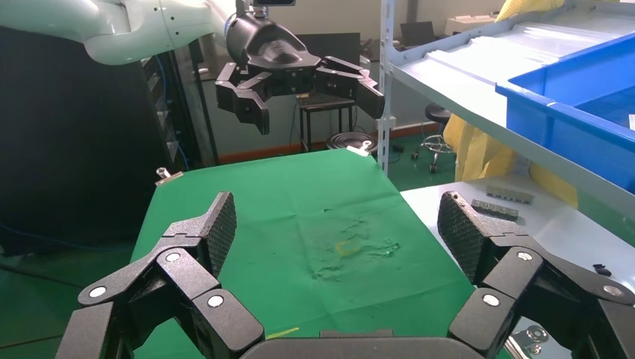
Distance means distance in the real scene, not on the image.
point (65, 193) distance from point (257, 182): 145.8 centimetres
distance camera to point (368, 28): 237.8 centimetres
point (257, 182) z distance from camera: 84.8 centimetres
